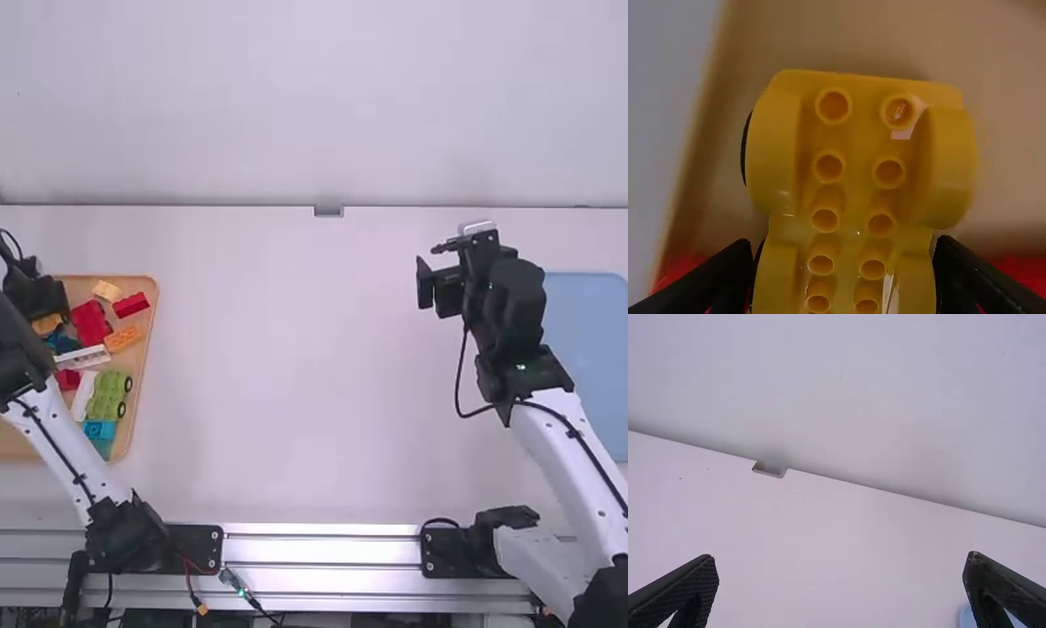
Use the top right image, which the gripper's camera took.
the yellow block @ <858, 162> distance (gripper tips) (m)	0.042
